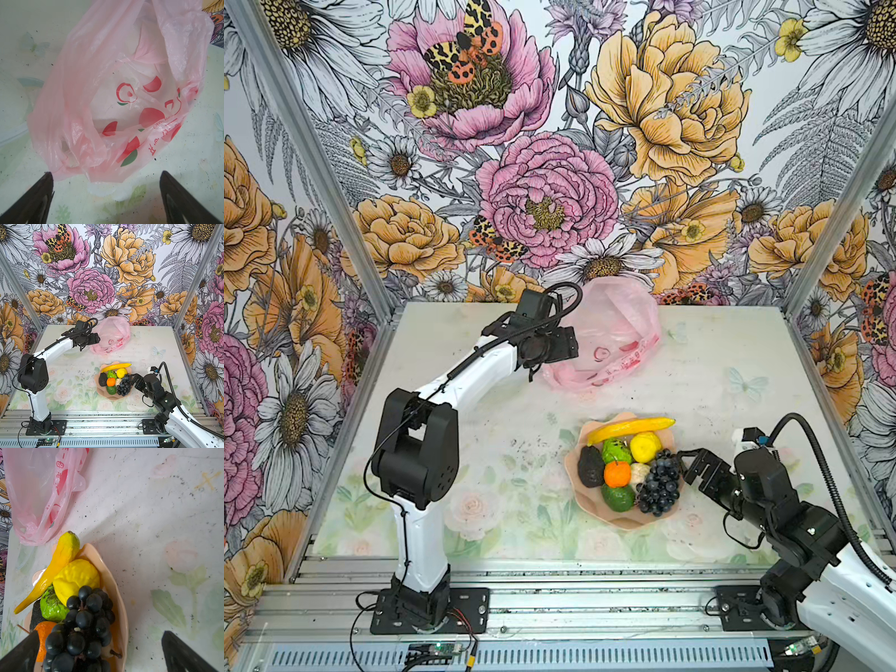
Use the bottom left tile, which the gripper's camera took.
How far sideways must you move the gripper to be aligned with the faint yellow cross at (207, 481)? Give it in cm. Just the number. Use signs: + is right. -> 13
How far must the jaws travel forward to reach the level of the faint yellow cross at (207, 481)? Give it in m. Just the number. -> 0.12
